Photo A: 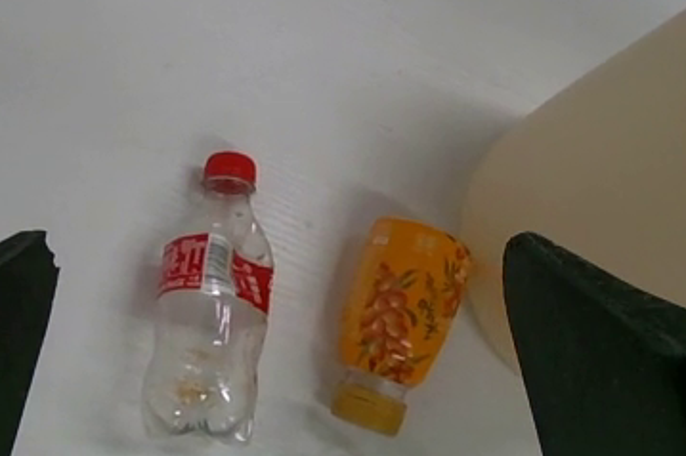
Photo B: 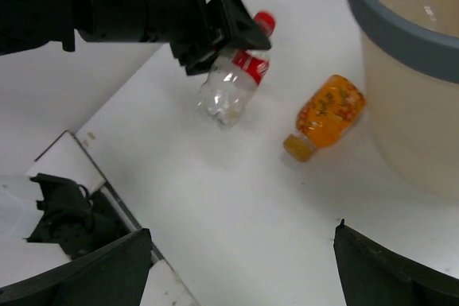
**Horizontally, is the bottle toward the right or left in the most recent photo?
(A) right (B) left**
A

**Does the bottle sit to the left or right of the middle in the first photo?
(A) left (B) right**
A

